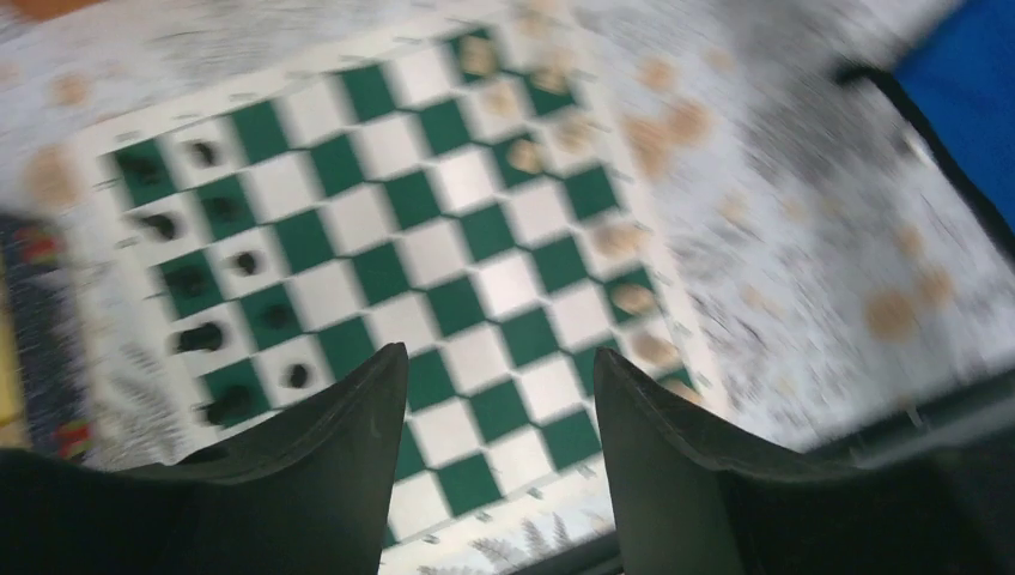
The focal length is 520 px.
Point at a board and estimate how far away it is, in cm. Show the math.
Position in the image: (407, 170)
Edge pixels: (166, 365), (649, 191)
Size in the image = sqrt((649 - 166)^2 + (365 - 191)^2) = 513 px
Actual size: about 33.0 cm
Distance from the camera = focal length * actual size / size in the image = 520 * 33.0 / 513 = 33.5 cm
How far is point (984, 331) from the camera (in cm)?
37.5
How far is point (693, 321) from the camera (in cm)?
35.2
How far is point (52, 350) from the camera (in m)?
0.284
